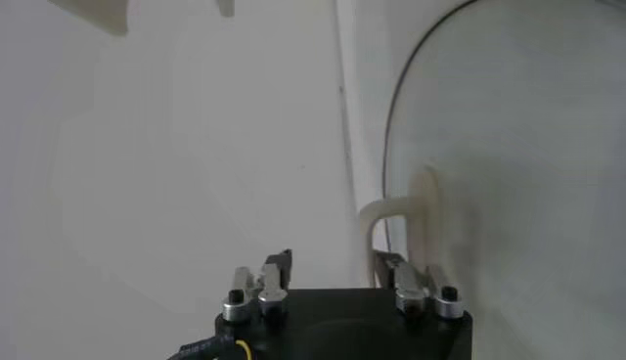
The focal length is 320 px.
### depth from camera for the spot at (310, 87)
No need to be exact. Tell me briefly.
Close to 18 inches.

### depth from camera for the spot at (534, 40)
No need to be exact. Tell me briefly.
Close to 5 inches.

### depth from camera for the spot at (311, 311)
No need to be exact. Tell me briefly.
Close to 6 inches.

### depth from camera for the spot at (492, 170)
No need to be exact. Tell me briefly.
Close to 7 inches.

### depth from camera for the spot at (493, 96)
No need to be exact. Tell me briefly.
Close to 6 inches.

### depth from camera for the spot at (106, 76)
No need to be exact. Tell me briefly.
Close to 17 inches.

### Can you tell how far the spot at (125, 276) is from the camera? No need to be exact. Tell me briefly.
About 19 inches.

